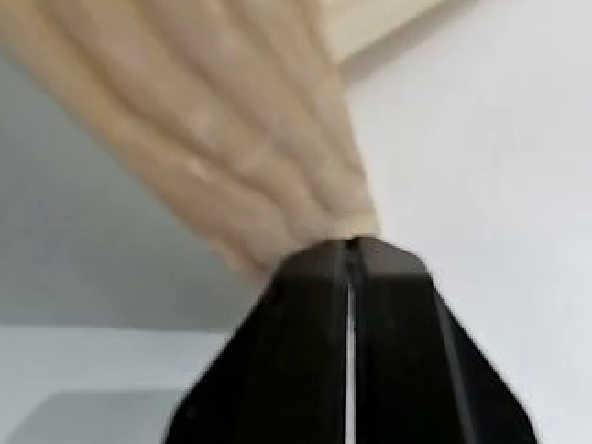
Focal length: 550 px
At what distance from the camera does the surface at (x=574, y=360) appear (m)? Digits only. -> 0.100
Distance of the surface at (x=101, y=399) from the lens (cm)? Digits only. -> 10.8
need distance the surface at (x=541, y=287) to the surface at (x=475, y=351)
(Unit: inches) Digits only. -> 1.9
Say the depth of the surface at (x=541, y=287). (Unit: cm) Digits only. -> 10.8
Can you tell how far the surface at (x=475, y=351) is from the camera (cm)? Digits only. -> 6.7
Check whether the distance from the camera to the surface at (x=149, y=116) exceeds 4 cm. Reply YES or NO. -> YES
